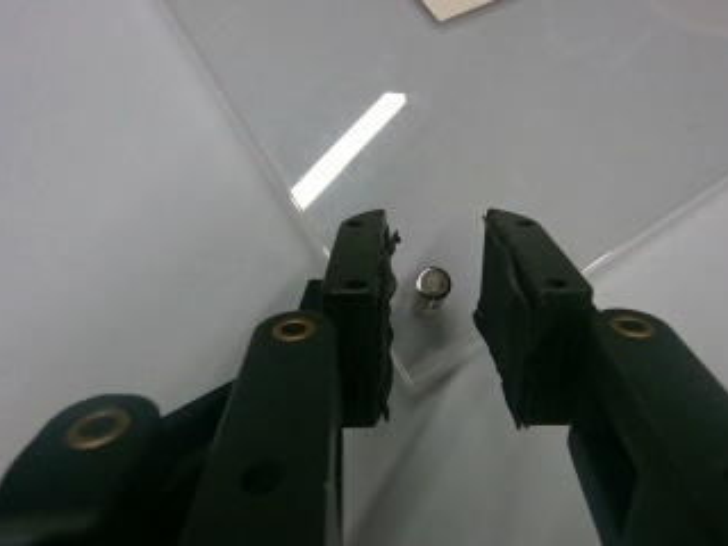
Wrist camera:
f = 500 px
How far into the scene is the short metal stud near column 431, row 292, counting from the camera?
10.0 centimeters
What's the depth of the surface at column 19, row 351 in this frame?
11.2 centimeters
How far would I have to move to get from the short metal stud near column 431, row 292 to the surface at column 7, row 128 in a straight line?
11.7 centimeters
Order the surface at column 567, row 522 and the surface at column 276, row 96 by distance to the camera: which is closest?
the surface at column 567, row 522
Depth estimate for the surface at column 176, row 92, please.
14.0 centimeters
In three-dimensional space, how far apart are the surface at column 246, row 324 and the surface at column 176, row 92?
7.0 centimeters
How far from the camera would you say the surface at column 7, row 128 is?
13.4 centimeters
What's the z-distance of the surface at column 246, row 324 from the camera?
11.5 centimeters
